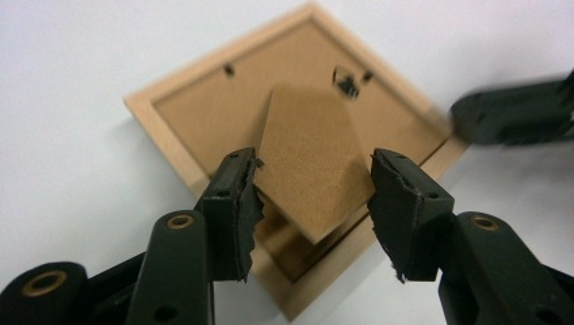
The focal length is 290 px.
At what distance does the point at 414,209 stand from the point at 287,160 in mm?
39

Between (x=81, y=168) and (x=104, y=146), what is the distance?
0.050 ft

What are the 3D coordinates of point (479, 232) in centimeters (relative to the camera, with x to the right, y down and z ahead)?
(4.1, 1.5, 6.2)

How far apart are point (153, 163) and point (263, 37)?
8.9cm

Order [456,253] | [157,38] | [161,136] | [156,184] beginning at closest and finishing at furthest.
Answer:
[456,253] < [161,136] < [156,184] < [157,38]

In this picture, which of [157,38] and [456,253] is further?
[157,38]

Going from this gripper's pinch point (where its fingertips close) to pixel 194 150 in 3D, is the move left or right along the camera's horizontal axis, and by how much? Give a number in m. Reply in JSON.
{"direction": "left", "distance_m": 0.051}

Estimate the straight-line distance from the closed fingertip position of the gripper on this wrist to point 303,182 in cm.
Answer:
2.5

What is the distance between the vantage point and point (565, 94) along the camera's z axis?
0.107 metres

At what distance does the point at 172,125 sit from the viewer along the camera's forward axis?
0.438ft

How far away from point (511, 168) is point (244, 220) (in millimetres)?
175

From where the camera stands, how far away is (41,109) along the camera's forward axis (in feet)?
0.527

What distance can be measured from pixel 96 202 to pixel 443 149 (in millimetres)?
169

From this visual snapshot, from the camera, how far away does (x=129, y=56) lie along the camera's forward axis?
0.181 m

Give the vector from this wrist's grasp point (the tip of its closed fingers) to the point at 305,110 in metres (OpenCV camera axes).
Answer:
(-0.003, -0.027, 0.001)

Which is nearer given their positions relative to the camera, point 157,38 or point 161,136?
point 161,136

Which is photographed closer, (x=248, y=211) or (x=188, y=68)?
(x=248, y=211)

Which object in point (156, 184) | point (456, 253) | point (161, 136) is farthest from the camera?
point (156, 184)

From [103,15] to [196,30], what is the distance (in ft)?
0.205

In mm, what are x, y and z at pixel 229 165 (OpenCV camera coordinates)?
(-17, 1, 87)

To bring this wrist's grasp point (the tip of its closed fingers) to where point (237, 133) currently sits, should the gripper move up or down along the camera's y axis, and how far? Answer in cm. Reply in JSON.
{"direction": "up", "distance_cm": 2.0}

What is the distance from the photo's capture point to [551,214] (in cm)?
16.4

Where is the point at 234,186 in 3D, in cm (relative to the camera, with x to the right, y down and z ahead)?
(-1.3, 0.6, 7.5)

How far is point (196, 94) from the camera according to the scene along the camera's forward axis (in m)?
0.142

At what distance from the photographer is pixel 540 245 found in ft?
0.511

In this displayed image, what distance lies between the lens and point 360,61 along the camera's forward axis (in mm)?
157

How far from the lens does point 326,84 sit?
0.151m
